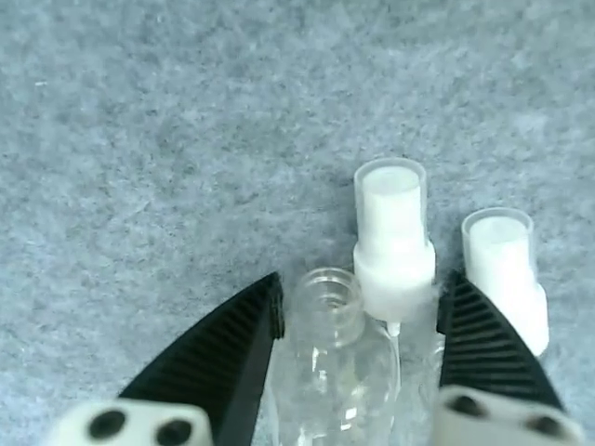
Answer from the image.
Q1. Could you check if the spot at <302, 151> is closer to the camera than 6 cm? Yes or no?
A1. No.

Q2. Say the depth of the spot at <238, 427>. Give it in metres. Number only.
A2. 0.087

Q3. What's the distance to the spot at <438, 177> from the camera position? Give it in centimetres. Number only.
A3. 11.6

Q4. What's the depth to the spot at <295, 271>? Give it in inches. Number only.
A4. 5.4

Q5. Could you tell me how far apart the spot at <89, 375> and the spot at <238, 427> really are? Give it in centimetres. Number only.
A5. 12.3

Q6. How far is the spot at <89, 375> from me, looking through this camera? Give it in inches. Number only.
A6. 7.1

